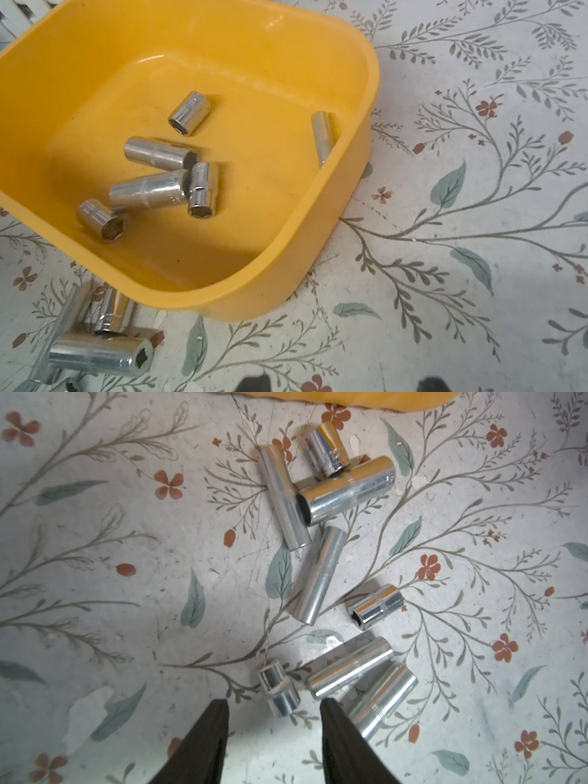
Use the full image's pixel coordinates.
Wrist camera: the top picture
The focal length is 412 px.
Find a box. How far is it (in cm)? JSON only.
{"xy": [165, 18], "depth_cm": 30.7}
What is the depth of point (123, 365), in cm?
20.1
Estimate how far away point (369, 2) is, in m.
0.340
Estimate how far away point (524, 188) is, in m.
0.231
